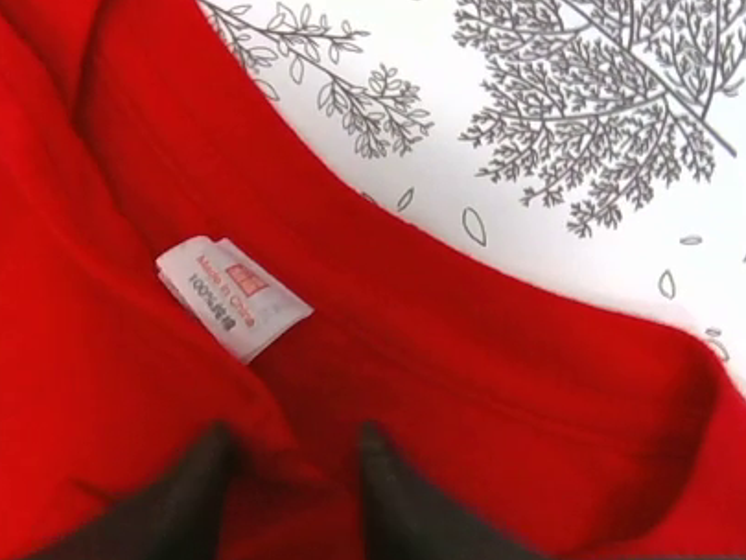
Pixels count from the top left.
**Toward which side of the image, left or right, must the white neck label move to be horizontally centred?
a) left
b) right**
b

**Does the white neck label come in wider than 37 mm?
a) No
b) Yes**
a

